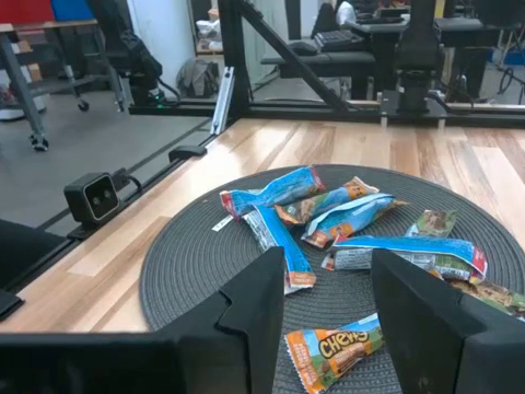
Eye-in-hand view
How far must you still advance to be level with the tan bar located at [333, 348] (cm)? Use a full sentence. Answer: Depth-wise, along the approach, the tan bar located at [333, 348] lies in front of the fingers by 9.1 centimeters.
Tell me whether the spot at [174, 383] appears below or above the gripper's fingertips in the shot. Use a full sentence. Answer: The spot at [174, 383] appears below the gripper's fingertips in the shot.
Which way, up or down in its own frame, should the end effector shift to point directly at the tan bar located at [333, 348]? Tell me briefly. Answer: It's down in the gripper's frame.
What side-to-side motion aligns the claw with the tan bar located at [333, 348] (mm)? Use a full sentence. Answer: The left/right gap between the gripper fingers and the tan bar located at [333, 348] measures 13 millimeters to the right.
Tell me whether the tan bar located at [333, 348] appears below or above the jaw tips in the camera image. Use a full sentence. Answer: In the camera image, the tan bar located at [333, 348] is below the jaw tips.
